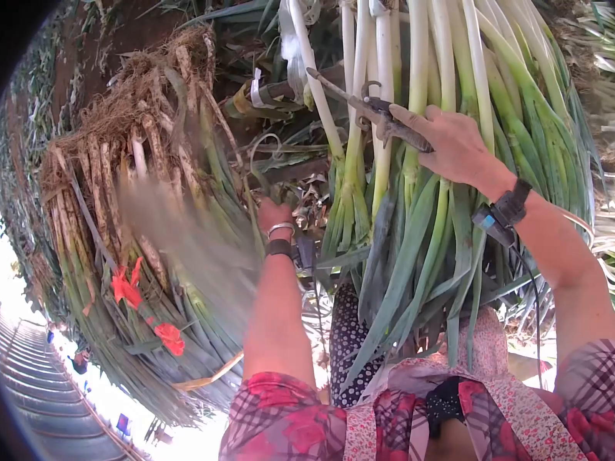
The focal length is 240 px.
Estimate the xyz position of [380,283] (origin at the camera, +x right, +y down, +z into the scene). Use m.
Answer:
(0.161, 0.120, 0.503)

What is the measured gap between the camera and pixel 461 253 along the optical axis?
0.30m

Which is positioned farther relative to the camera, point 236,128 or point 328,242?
point 236,128

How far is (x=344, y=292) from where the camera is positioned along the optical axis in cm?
69.5

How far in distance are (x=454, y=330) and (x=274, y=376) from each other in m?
0.35

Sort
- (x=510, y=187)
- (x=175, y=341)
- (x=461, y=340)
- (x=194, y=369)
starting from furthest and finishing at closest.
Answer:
(x=194, y=369) > (x=461, y=340) > (x=175, y=341) > (x=510, y=187)

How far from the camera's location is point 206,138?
430 millimetres

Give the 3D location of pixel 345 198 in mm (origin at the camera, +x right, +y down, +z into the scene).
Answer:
(69, -59, 432)

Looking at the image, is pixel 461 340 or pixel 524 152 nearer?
pixel 524 152

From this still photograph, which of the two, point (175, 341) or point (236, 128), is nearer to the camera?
point (175, 341)

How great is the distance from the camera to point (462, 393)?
0.18 metres

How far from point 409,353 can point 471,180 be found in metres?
0.48

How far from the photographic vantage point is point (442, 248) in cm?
33.8

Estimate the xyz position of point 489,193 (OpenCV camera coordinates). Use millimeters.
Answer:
(214, -47, 219)

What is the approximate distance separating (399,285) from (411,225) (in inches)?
4.36

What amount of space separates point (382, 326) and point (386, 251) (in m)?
0.15

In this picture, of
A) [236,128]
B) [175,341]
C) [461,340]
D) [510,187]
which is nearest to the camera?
[510,187]

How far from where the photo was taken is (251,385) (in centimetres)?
19.7

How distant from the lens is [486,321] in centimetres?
38.5

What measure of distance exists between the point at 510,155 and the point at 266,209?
46.4 centimetres

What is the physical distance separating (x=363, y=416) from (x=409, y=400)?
0.09 meters

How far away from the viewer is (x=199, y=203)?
1.463ft

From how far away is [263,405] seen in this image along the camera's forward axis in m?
0.17
